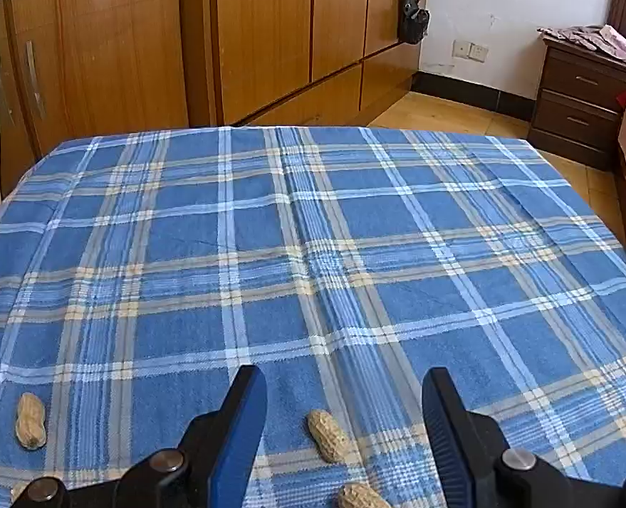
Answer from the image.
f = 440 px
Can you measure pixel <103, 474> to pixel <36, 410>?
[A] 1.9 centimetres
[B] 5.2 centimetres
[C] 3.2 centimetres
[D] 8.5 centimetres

[B]

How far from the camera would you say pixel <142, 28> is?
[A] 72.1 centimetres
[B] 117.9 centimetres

[A]

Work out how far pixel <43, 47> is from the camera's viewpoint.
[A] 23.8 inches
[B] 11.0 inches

[A]

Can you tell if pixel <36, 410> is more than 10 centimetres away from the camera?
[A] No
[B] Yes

[B]

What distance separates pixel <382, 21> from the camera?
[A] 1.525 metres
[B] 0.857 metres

[A]

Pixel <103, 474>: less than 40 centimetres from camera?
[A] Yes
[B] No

[A]

